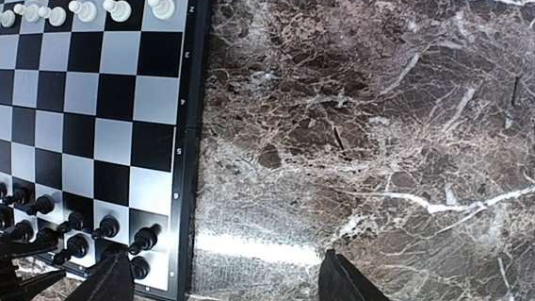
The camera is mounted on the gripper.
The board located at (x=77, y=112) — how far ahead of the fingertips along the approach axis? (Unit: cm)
Still 14.4 centimetres.

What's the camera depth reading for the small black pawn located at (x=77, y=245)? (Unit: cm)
I'd estimate 22.6 centimetres.

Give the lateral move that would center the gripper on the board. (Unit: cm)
It's 11.4 centimetres left.

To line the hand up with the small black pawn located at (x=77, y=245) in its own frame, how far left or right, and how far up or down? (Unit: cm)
To center the small black pawn located at (x=77, y=245) on the tool axis, the gripper moves 11.9 centimetres left and 10.9 centimetres down.

